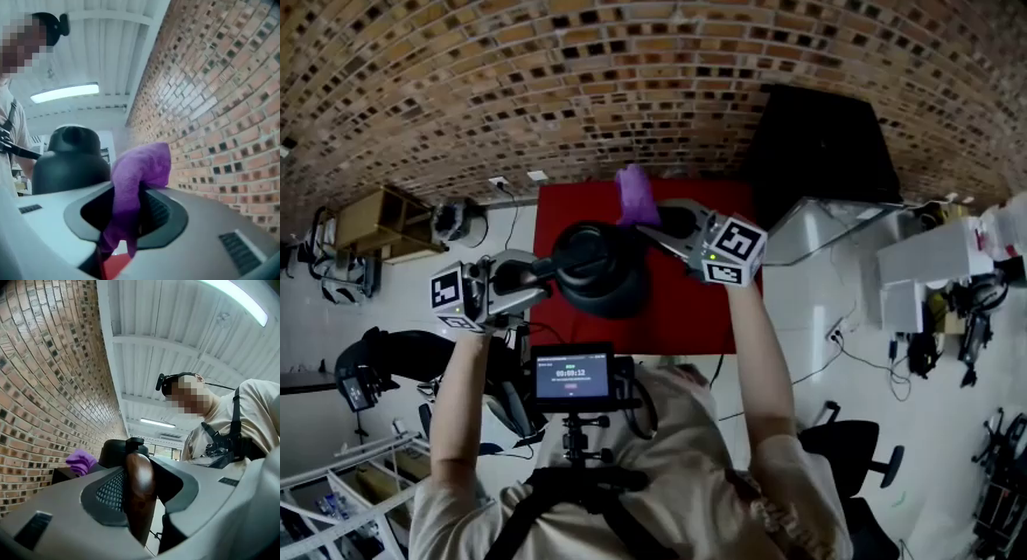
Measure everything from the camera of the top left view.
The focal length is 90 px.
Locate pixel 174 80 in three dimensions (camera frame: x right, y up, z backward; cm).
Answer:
(30.4, 49.2, -65.3)

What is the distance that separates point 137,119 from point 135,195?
1.58 metres

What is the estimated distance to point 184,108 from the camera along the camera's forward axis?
639 mm

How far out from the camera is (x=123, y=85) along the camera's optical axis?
173.6cm

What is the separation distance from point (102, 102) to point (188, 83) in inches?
73.23

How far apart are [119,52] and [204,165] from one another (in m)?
1.79

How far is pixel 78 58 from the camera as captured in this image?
876 mm

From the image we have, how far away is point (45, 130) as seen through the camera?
1.64 meters

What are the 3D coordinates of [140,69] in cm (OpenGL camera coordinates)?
(3.0, 107.2, -115.3)

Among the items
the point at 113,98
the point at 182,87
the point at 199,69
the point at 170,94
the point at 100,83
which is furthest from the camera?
the point at 113,98

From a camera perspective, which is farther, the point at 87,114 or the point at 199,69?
the point at 87,114

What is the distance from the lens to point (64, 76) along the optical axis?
103.0 centimetres

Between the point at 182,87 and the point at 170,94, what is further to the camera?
the point at 170,94

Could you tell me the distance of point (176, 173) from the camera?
81.4 centimetres

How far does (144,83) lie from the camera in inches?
44.41

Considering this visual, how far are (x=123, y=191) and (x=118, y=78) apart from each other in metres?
1.98

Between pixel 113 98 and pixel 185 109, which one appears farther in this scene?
pixel 113 98

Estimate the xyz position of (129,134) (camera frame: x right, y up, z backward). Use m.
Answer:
(-0.250, 0.133, -2.208)

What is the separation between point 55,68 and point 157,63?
161.7cm

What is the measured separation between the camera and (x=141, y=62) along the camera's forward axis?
1054 mm

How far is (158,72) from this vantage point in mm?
809

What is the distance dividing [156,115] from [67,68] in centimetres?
165.8

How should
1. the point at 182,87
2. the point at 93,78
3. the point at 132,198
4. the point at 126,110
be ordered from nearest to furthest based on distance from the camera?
1. the point at 132,198
2. the point at 182,87
3. the point at 93,78
4. the point at 126,110
